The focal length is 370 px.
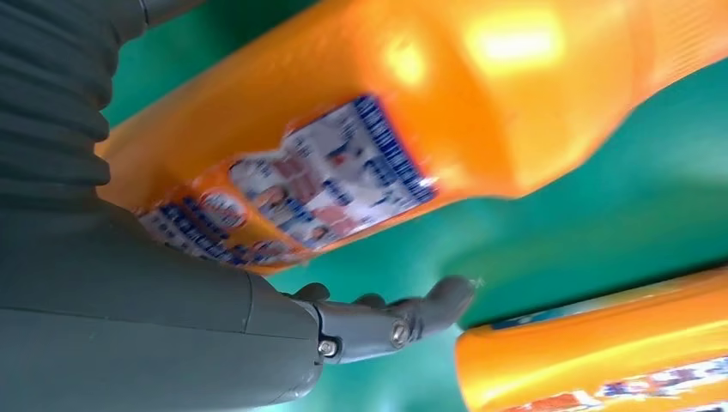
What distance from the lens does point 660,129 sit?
0.148 meters

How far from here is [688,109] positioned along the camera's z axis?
14.2 cm

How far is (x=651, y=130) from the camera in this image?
0.148 metres
